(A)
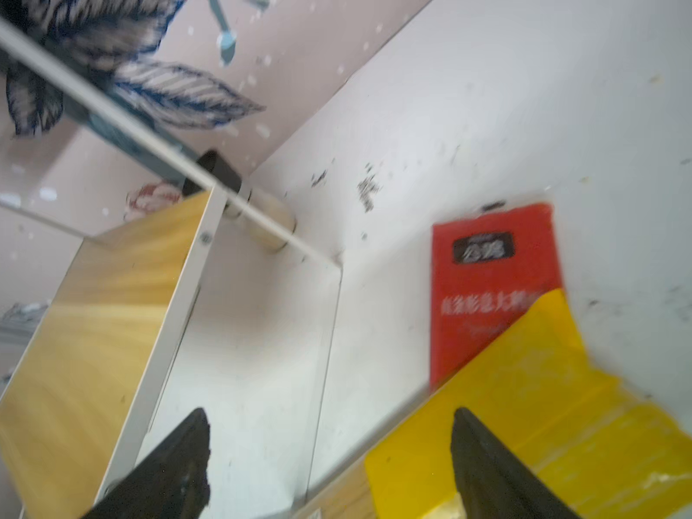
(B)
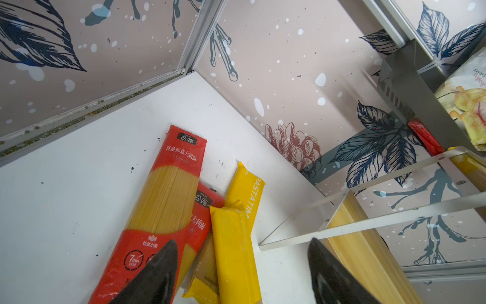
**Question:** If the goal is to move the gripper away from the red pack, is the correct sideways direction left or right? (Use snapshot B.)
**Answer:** Right

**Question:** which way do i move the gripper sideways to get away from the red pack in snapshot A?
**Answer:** Left

